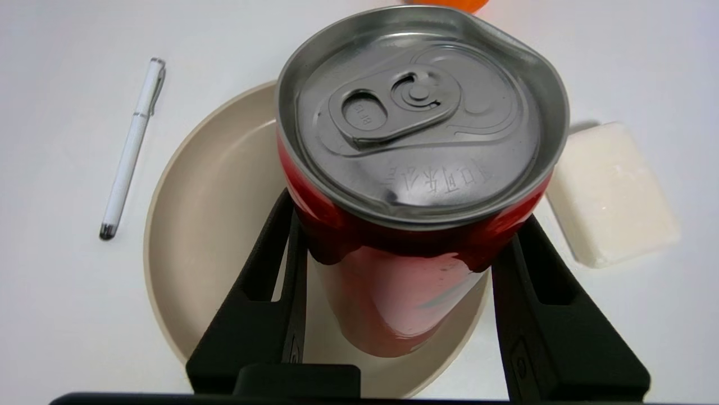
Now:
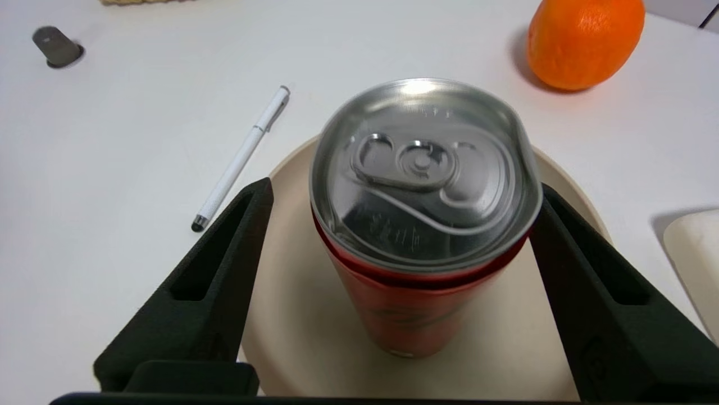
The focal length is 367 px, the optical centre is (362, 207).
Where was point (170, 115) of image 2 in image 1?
[33, 112]
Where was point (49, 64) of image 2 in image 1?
out of view
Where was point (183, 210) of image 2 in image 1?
[89, 219]
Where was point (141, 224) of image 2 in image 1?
[45, 244]
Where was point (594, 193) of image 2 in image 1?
hidden
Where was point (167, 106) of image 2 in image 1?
[25, 101]
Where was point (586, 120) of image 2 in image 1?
hidden
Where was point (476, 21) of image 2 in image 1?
out of view
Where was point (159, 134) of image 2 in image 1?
[28, 139]
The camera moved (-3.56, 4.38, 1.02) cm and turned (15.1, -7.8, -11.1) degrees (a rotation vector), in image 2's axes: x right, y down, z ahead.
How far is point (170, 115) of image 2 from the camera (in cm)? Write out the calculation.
Same point in image 1: (33, 112)
Lens distortion: small
Corrected for the turn = (33, 112) rotated by (-15.1, 7.8, 11.1) degrees = (138, 167)
Parallax in y = 167 - 115 = 52 px
Pixels from centre = 167 - 207 = -40 px
Depth = (focal length * move down - pixels from centre * move ahead) / parallax = (367 * 4.38 - (-40) * 1.02) / 52 = (1607.46 - (-40.8)) / 52 = 1648.26 / 52 = 31.7 cm
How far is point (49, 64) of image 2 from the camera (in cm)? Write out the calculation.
Same point in image 1: out of view, so can't triangulate
Depth by eye: about 36.1 cm
